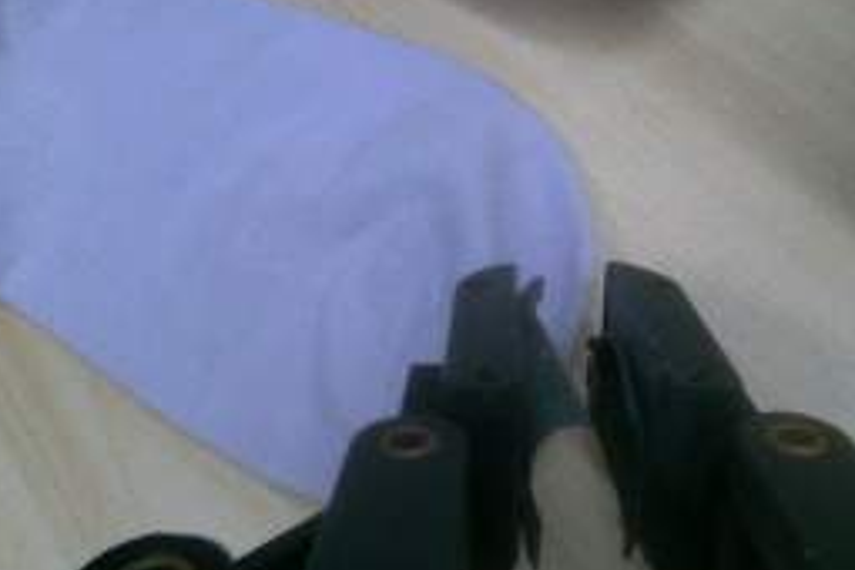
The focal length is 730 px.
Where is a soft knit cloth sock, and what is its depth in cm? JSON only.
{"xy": [216, 179], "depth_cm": 14.7}
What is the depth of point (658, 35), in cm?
13.6
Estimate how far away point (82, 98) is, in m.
0.159
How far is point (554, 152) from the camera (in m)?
0.132
